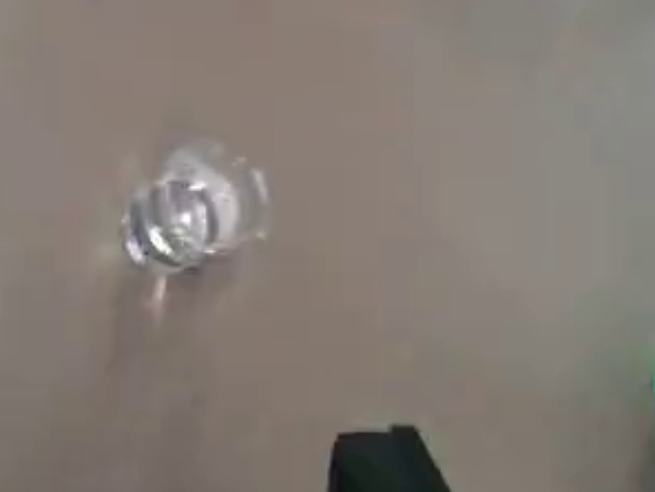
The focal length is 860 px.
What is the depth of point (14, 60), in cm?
40.5
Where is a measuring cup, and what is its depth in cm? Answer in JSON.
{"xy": [191, 211], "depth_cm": 42.2}
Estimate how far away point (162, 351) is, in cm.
39.4
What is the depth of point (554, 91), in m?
0.576
